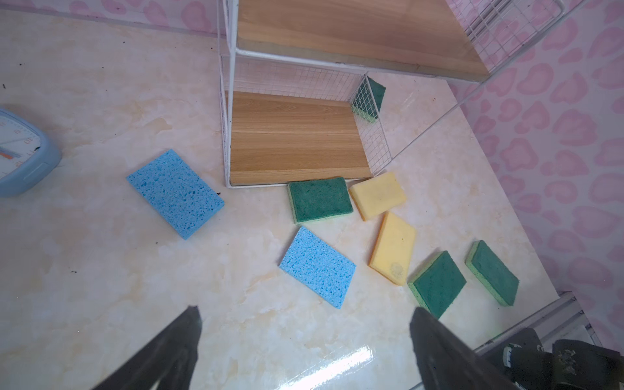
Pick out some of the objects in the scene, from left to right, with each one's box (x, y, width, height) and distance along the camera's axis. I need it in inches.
- blue sponge: [126, 150, 98, 90]; 13.1 in
- blue sponge: [279, 227, 77, 82]; 14.3 in
- green sponge: [288, 177, 65, 46]; 15.6 in
- yellow sponge: [349, 172, 58, 49]; 17.4 in
- green sponge: [352, 76, 34, 47]; 21.1 in
- yellow sponge: [369, 212, 48, 73]; 16.0 in
- green sponge: [408, 251, 58, 67]; 16.2 in
- green sponge: [465, 240, 54, 66]; 18.6 in

